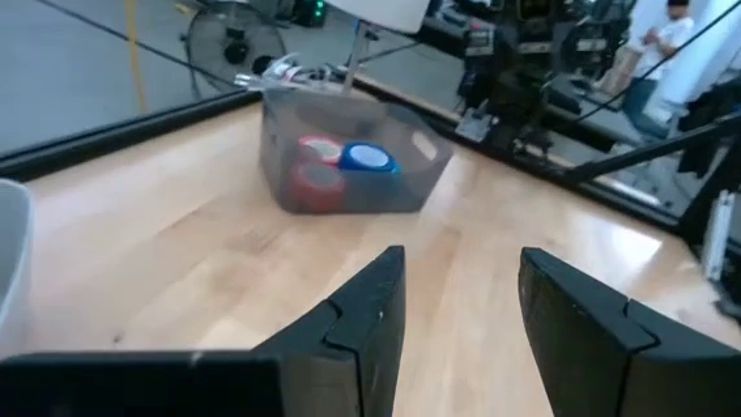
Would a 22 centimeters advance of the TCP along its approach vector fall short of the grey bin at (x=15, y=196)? no
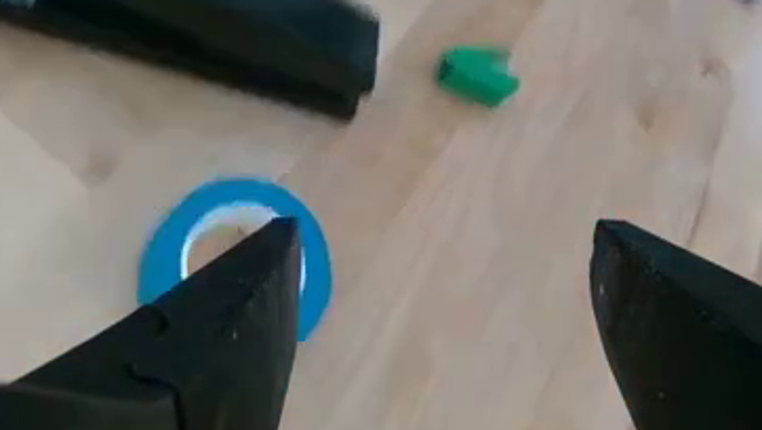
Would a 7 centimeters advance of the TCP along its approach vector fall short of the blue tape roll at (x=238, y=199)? yes
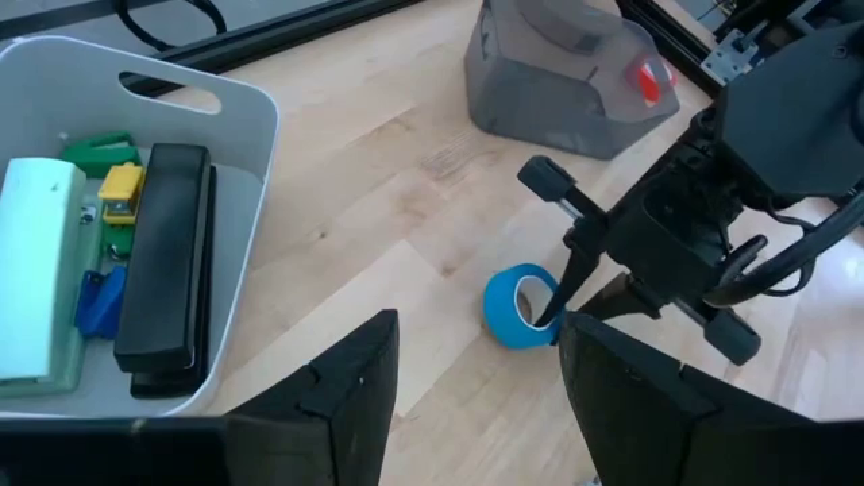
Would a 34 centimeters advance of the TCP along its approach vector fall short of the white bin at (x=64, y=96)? no
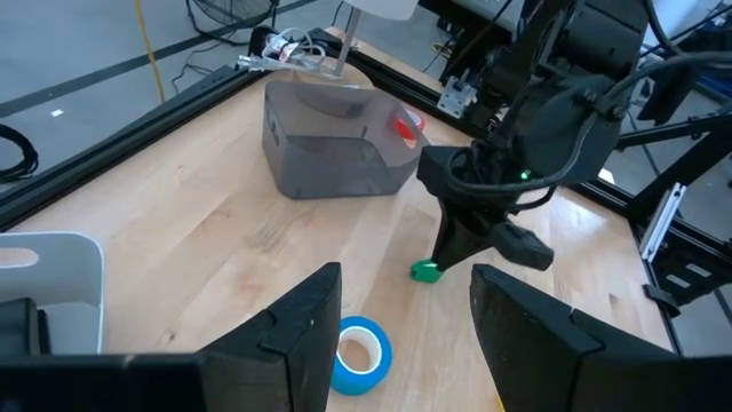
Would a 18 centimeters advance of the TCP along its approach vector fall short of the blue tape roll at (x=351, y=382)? no
